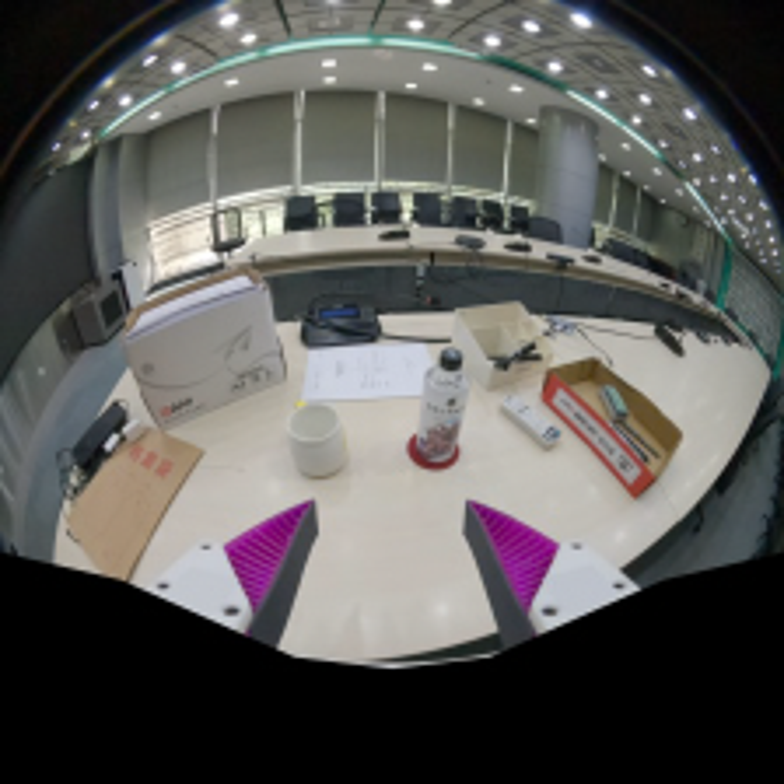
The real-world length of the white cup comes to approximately 11.6 cm.
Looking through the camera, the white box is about 48.9 cm away.
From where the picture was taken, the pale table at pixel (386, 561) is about 35.9 cm away.
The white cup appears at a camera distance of 41.4 cm.
